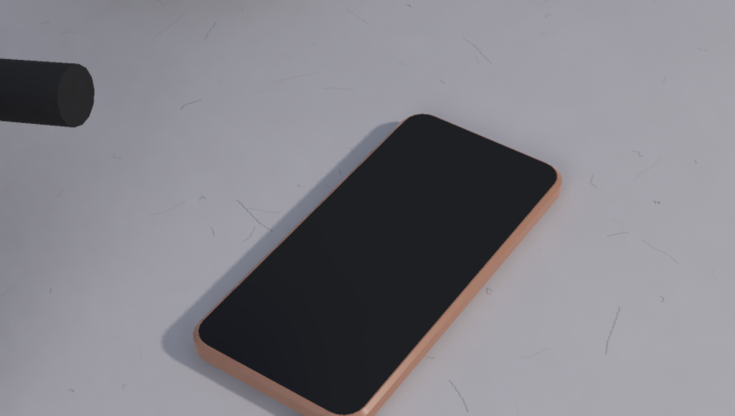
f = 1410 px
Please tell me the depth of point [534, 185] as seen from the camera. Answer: Depth: 531 millimetres.
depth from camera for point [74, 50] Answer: The depth is 609 millimetres.
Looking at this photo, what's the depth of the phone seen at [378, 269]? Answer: About 501 millimetres.
